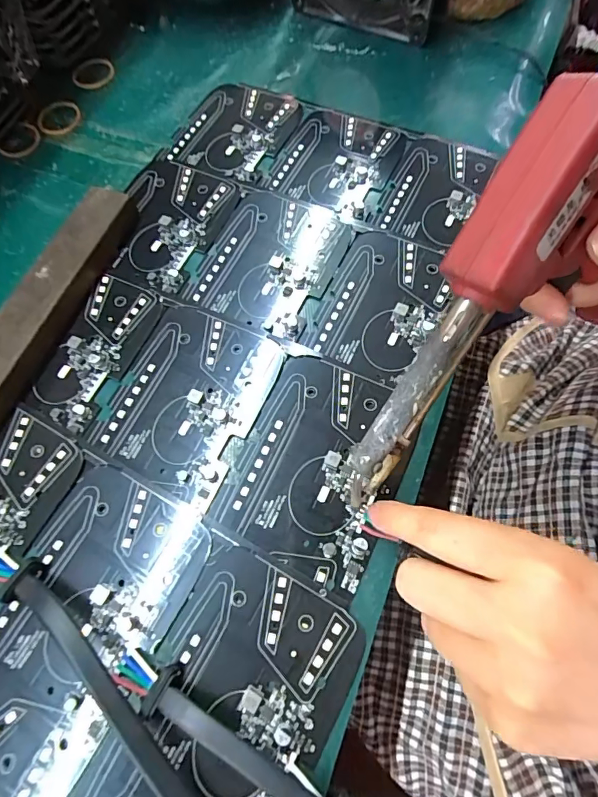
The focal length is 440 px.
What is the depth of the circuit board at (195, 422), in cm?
23.8
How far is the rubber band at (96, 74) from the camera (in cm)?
34.7
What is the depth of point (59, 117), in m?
0.324
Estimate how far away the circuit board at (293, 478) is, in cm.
22.0
